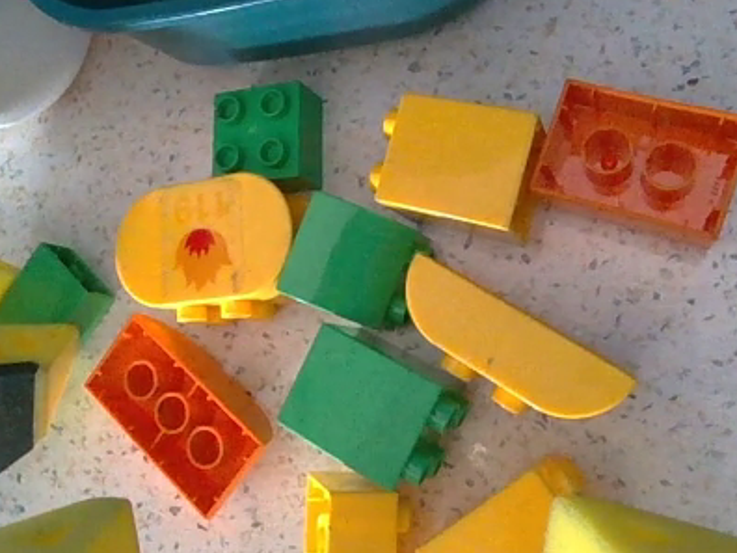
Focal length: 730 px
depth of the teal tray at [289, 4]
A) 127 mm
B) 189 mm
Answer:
B)
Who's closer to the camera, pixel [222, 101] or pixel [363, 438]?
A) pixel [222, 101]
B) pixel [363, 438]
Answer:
B)
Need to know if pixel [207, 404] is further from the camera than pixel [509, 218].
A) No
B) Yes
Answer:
B)
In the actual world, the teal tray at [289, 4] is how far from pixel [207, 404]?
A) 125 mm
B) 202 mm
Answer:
A)
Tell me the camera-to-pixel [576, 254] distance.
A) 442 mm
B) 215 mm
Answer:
B)
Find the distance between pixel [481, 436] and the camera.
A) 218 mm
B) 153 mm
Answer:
A)
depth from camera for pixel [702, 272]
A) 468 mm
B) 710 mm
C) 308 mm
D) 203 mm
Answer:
D)
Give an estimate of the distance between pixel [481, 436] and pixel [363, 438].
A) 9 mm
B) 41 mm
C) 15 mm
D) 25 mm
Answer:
B)
